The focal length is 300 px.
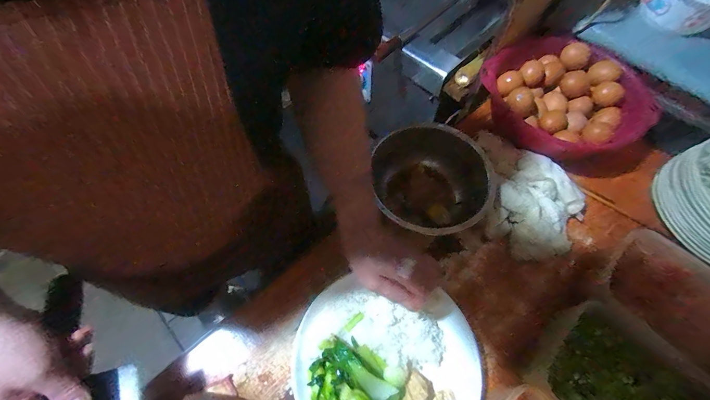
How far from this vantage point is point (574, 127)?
1.747 feet

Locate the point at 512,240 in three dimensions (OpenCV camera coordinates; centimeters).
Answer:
(26.7, 6.8, 50.3)

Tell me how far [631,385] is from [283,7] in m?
0.716

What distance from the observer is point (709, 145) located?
0.521m

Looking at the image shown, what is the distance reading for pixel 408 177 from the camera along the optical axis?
1.877 ft

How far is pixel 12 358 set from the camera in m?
0.276

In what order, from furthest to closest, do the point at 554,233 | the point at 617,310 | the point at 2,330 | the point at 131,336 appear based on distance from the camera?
1. the point at 554,233
2. the point at 617,310
3. the point at 131,336
4. the point at 2,330

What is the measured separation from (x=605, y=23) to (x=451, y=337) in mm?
640

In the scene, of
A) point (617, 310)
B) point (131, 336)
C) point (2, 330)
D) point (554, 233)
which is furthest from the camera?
point (554, 233)

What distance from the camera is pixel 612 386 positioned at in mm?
377

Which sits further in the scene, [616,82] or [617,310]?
[616,82]

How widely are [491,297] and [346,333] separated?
0.775 feet

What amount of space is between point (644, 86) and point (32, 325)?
3.007 ft

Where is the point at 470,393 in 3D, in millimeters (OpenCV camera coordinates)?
(152, 253, 390)

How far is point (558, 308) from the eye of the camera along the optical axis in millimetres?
449

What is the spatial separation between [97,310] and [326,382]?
0.301 metres

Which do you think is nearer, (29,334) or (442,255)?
(29,334)

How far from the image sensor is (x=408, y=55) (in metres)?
0.743

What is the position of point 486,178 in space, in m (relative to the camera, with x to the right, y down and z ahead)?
(0.223, -0.037, 0.504)

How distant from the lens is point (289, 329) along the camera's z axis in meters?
0.445

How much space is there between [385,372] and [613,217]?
486 mm

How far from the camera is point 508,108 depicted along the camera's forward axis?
537 millimetres

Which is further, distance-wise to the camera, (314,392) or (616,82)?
(616,82)
